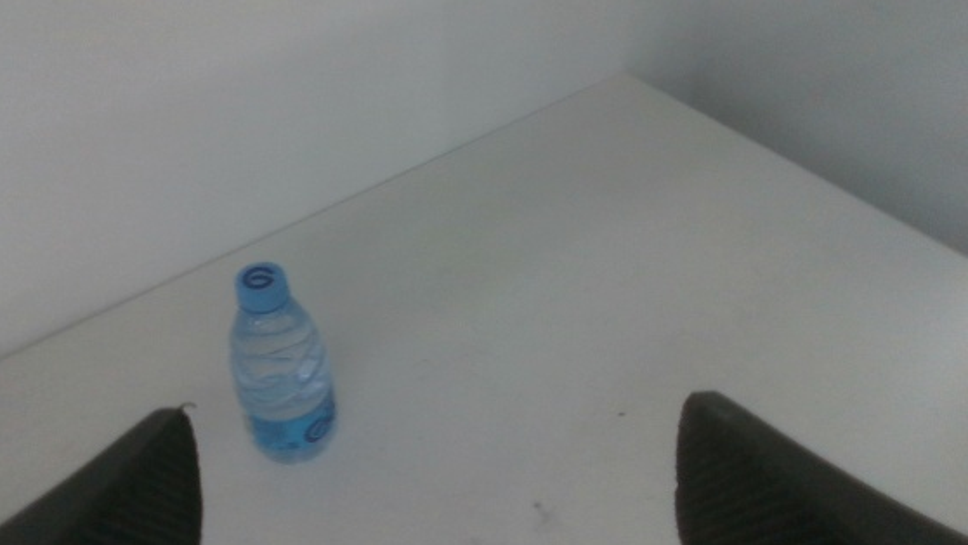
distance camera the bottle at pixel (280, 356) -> about 19.4 inches
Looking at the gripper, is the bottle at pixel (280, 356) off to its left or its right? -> left
